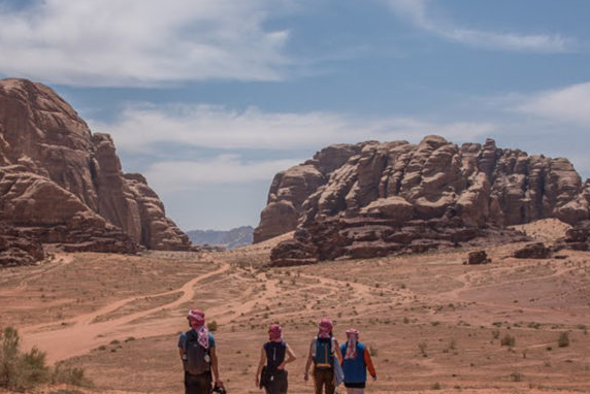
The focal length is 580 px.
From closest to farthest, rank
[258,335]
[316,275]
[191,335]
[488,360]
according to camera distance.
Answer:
[191,335], [488,360], [258,335], [316,275]

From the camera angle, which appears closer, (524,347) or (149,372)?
(149,372)

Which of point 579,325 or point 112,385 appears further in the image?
point 579,325

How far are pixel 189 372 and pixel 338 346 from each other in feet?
12.3

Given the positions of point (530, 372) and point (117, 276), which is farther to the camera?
point (117, 276)

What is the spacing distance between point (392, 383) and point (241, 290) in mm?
37450

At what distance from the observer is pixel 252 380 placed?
1718 cm

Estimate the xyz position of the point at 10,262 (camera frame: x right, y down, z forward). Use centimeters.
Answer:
(-3095, 709, 5968)

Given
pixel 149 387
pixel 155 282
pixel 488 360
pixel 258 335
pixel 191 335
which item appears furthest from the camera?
pixel 155 282

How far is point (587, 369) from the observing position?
18818mm

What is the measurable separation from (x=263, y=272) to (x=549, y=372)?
5670cm

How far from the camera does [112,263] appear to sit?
69461mm

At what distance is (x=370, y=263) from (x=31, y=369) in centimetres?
6801

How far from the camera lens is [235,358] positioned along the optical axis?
21.4m

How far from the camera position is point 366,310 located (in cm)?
3914

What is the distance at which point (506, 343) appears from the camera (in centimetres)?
2388

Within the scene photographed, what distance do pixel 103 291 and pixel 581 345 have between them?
1463 inches

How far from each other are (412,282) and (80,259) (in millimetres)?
41011

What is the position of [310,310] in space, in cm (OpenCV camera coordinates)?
(101, 772, 3869)

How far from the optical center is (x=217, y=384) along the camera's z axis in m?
9.79

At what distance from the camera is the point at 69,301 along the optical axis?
42662mm

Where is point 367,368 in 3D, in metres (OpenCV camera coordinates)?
(1.59, 3.82, 12.77)

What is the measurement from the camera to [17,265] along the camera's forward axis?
59872 millimetres
